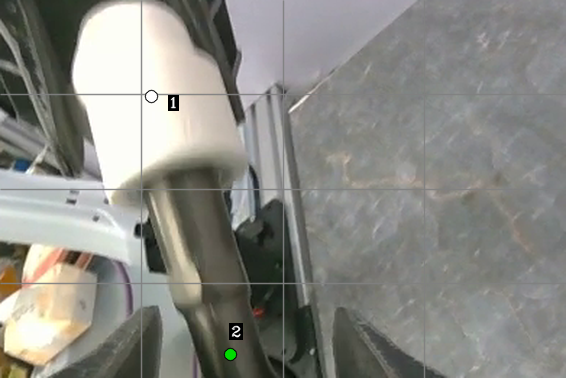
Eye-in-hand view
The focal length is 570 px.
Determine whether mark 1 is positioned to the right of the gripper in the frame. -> No
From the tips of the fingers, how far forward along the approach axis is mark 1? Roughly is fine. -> 4 cm
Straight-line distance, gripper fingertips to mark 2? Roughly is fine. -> 3 cm
